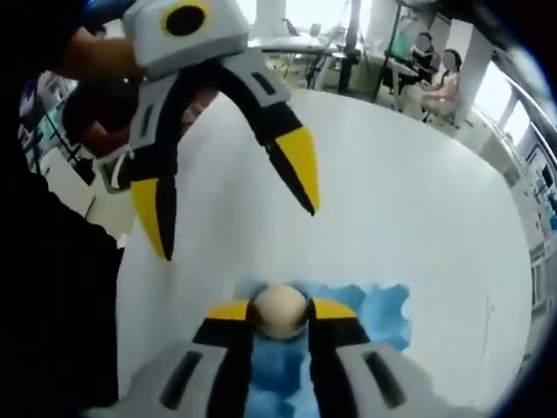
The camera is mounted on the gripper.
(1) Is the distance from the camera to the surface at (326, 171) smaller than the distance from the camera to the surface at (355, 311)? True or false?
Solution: false
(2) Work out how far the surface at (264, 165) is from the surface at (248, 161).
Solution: The surface at (248, 161) lies at a distance from the surface at (264, 165) of about 2.8 centimeters.
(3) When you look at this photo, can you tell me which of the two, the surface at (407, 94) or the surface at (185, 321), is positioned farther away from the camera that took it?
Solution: For the surface at (407, 94) versus the surface at (185, 321), the deeper object is the surface at (407, 94).
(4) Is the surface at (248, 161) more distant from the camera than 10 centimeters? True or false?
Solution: true
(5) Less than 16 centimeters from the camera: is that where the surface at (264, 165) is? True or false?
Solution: false
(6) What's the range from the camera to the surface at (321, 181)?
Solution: Looking through the camera, the surface at (321, 181) is about 25.7 centimeters away.
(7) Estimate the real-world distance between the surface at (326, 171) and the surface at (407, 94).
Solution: As the crow flies, the surface at (326, 171) to the surface at (407, 94) is 202.0 centimeters.
